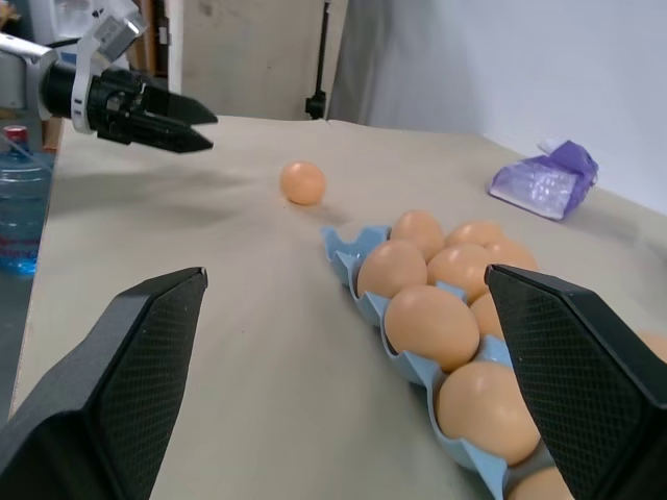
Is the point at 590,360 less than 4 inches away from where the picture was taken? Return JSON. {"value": true}
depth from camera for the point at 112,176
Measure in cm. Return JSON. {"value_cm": 37.9}
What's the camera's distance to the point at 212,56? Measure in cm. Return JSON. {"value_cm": 94.5}
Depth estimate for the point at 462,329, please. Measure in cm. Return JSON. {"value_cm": 19.6}
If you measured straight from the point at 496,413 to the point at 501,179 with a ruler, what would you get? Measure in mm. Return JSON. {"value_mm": 436}
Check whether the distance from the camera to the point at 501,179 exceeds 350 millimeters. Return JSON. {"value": true}
